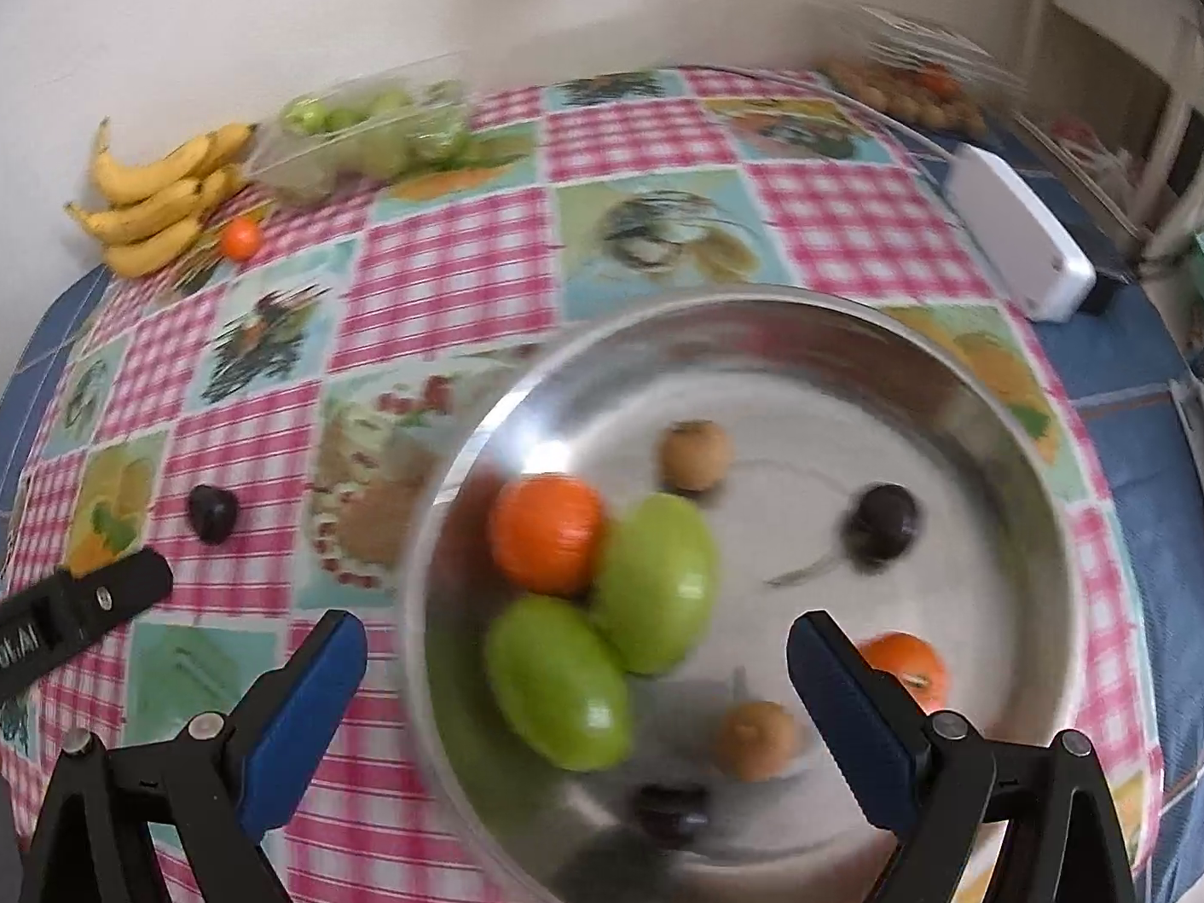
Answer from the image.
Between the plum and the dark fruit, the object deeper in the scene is the plum.
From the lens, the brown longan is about 5.1 in away.
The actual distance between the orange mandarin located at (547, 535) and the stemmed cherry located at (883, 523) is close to 4.4 in.
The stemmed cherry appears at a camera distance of 6.0 in.
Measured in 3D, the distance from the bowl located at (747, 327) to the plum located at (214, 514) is 9.7 in.
